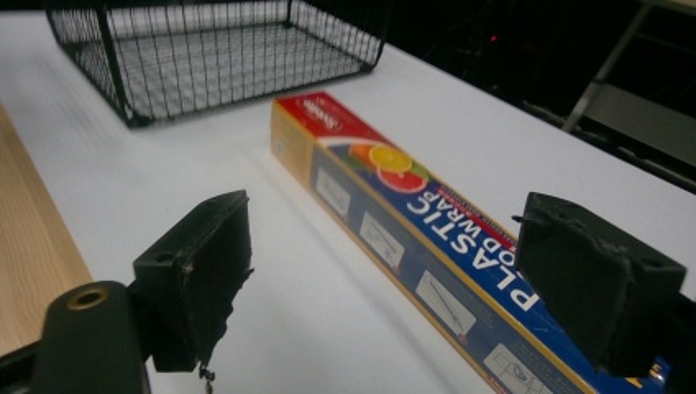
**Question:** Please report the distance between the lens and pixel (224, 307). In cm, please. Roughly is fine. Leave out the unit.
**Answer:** 8

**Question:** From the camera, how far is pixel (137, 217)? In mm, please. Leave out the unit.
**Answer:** 243

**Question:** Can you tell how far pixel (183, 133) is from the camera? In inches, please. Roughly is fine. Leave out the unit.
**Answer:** 13

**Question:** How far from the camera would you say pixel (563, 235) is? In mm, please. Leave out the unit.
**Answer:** 79

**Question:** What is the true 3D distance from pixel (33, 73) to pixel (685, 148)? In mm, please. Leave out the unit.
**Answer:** 1778

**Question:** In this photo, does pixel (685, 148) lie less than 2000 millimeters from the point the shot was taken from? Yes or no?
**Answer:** yes

